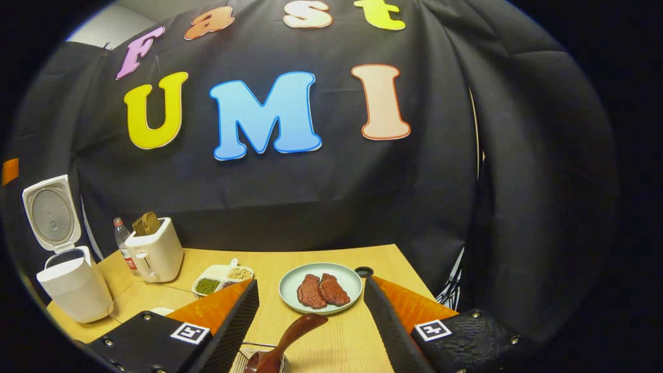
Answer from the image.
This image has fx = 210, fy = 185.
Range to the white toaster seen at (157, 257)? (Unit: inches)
approx. 15.3 inches
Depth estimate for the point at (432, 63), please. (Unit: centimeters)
approx. 58.7 centimeters
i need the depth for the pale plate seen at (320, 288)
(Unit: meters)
approx. 0.425 meters
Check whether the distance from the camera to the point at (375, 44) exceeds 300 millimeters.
yes
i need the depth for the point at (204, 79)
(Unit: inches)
approx. 20.8 inches
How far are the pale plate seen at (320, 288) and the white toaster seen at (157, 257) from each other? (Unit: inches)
approx. 18.1 inches
